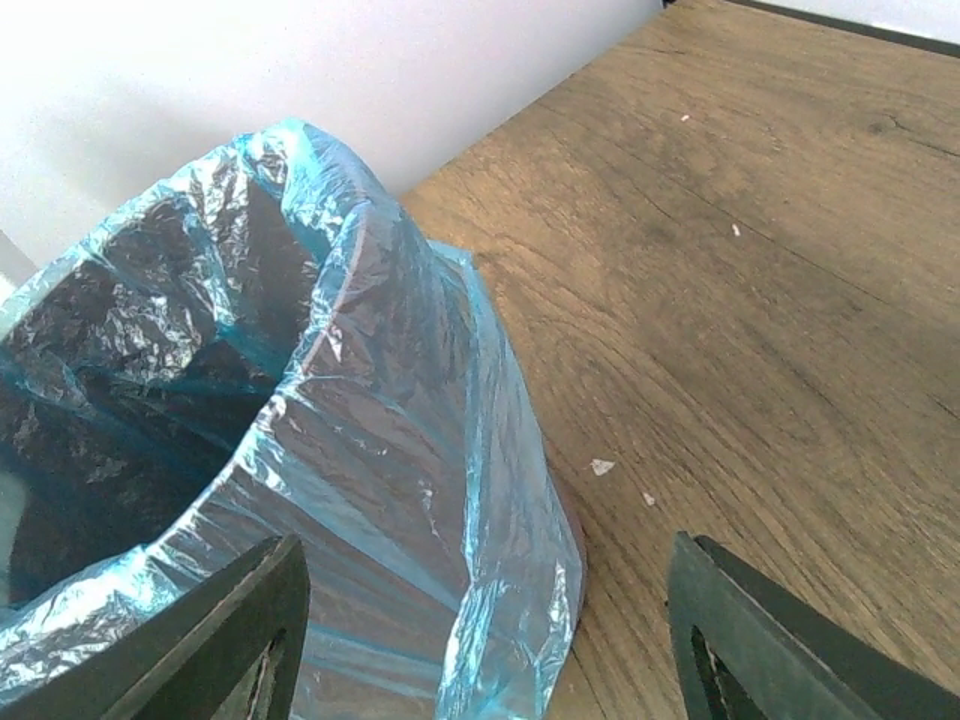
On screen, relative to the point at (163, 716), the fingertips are higher.
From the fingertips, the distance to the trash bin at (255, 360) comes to 27.3 cm.
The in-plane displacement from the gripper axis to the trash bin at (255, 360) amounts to 13.1 cm to the left and 7.0 cm down.
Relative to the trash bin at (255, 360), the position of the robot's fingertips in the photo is lower.
